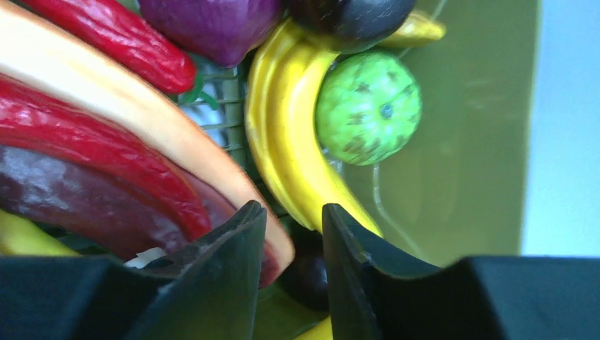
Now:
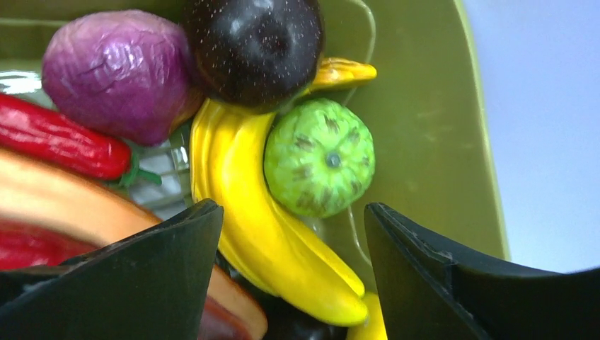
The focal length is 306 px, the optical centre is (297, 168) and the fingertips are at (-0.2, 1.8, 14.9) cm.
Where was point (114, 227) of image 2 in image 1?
[180, 139]
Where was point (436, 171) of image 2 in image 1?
[475, 137]
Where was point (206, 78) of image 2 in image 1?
[307, 4]
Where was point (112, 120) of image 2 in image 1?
[200, 31]
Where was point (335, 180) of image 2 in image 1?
[385, 131]
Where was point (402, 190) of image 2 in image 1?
[435, 151]
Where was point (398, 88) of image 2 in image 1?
[455, 53]
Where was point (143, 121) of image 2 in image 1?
[228, 39]
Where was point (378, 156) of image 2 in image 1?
[423, 115]
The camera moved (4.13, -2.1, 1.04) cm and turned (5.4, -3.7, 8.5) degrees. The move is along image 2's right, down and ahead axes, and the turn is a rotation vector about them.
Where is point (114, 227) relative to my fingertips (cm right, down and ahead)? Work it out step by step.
Same point in image 1: (180, 139)
Lens distortion: small
With the camera's turn undone = (180, 139) rotated by (-5.4, 3.7, -8.5) degrees = (201, 184)
Shift in x = 201 - 114 = 87 px
Pixels from centre = 201 - 297 = -96 px
Depth = (focal length × move right - pixels from centre × move ahead) / shift = (306 × 4.13 - (-96) × 1.04) / 87 = (1263.78 - (-99.84)) / 87 = 1363.62 / 87 = 15.7 cm
Right of the camera ≈ -9.6 cm
Down from the camera ≈ 3.0 cm
From the fingertips = (right, down, depth) - fingertips = (-9.6, 3.0, 15.7) - (-0.2, 1.8, 14.9) = (-9.4, 1.2, 0.8) cm
Between the fingers? no
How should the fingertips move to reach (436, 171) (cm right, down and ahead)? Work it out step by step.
Same point in image 1: (475, 137)
Lens distortion: small
With the camera's turn undone = (475, 137) rotated by (-5.4, 3.7, -8.5) degrees = (496, 137)
Shift in x = 496 - 436 = 60 px
Pixels from centre = 496 - 297 = 199 px
Depth = (focal length × move right - pixels from centre × move ahead) / shift = (306 × 4.13 - 199 × 1.04) / 60 = (1263.78 - 206.96) / 60 = 1056.82 / 60 = 17.6 cm
Right of the camera = (x - centre x) × depth / focal length = (436 - 297) × 17.6 / 306 = 8.0 cm
Down from the camera = (y - centre y) × depth / focal length = (171 - 168) × 17.6 / 306 = 0.2 cm
From the fingertips = (right, down, depth) - fingertips = (8.0, 0.2, 17.6) - (-0.2, 1.8, 14.9) = (8.2, -1.6, 2.7) cm
Between the fingers? no
